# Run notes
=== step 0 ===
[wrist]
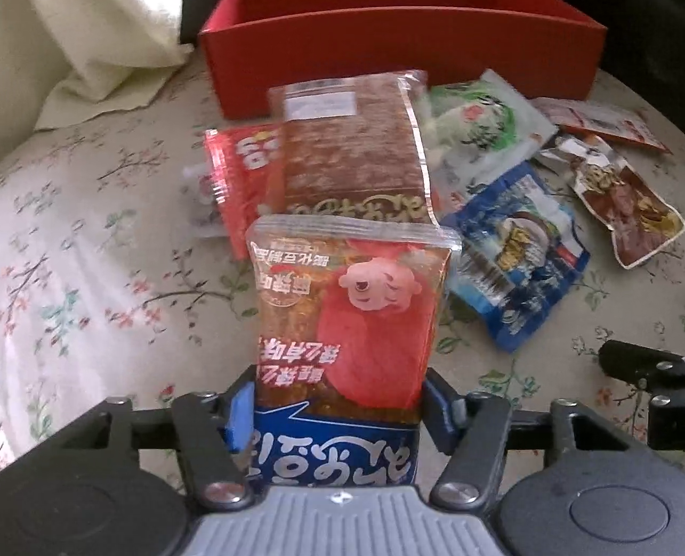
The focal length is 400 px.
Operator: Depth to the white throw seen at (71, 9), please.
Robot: About 18.9 centimetres.
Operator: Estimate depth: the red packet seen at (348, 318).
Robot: About 12.0 centimetres.
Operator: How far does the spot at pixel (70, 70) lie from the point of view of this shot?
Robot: About 26.6 centimetres.
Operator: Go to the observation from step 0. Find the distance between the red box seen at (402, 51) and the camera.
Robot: About 21.6 centimetres.
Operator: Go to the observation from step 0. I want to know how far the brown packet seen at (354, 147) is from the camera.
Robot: About 17.3 centimetres.
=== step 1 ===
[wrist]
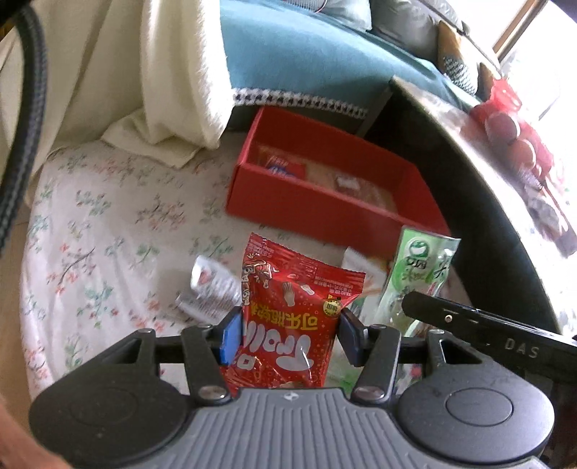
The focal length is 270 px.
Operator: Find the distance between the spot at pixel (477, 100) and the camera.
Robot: About 105.6 centimetres.
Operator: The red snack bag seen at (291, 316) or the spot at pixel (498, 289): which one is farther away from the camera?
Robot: The spot at pixel (498, 289).
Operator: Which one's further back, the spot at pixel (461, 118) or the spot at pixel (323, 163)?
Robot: The spot at pixel (461, 118).
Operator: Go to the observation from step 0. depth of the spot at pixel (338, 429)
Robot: About 11.9 centimetres.
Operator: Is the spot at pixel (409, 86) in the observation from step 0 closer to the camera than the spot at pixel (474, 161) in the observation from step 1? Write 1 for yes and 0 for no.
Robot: 1
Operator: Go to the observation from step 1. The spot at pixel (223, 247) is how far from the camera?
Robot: About 26.5 centimetres.
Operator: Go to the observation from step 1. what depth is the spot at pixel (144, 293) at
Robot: About 20.9 centimetres.
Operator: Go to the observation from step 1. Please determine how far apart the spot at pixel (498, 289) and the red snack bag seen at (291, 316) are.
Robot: About 37.2 centimetres.
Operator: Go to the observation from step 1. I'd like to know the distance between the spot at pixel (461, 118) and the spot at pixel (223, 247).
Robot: About 60.1 centimetres.
